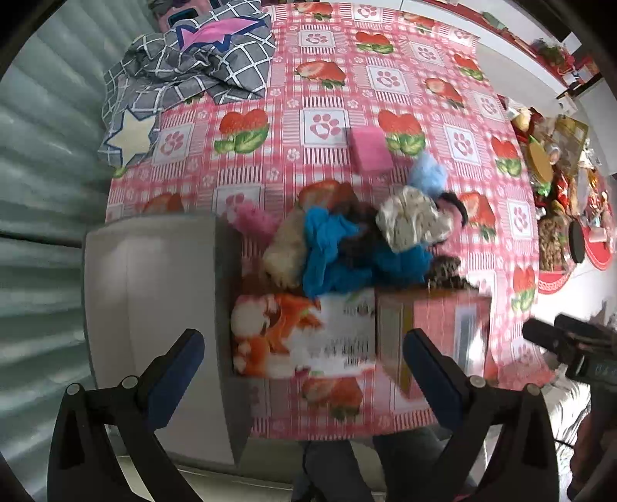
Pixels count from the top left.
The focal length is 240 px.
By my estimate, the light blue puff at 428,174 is 0.251 m from the camera.
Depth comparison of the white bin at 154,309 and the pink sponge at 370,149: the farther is the pink sponge.
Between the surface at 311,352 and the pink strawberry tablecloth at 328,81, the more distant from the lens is the pink strawberry tablecloth at 328,81.
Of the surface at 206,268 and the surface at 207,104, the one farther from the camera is the surface at 207,104.
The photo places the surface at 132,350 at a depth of 0.184 m.
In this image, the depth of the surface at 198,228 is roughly 0.191 m.
